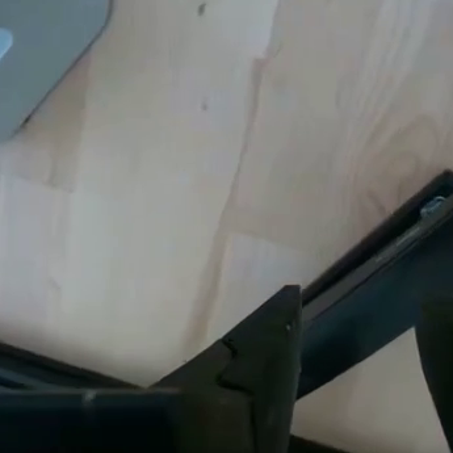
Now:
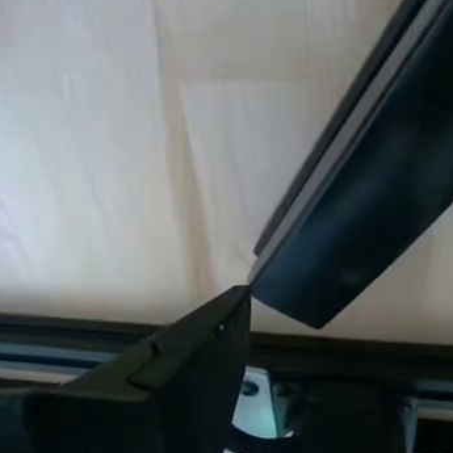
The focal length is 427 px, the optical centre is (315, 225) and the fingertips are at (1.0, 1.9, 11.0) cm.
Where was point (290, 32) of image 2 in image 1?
[308, 225]
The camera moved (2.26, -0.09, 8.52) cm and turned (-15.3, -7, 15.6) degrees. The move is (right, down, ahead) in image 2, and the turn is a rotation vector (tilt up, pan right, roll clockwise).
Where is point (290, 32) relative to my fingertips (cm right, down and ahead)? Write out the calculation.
Same point in image 1: (308, 225)
Lens distortion: small
With the camera's turn undone = (308, 225) rotated by (15.3, 7, -15.6) degrees = (345, 104)
Disparity in y = 104 − 32 = 72 px
Pixels from centre = 104 − 225 = -121 px
Depth = (focal length × move down − pixels from centre × move ahead) ÷ disparity = (427 × (-0.09) − (-121) × 8.52) ÷ 72 = (-38.43 − (-1030.92)) ÷ 72 = 992.49 ÷ 72 = 13.8 cm
Right of the camera = (x − centre x) × depth ÷ focal length = (290 − 315) × 13.8 ÷ 427 = -0.8 cm
Down from the camera = (y − centre y) × depth ÷ focal length = (32 − 225) × 13.8 ÷ 427 = -6.2 cm
From the fingertips = (right, down, depth) − fingertips = (-0.8, -6.2, 13.8) − (1.0, 1.9, 11.0) = (-1.8, -8.1, 2.8) cm
Is that point where the fingertips would close? no
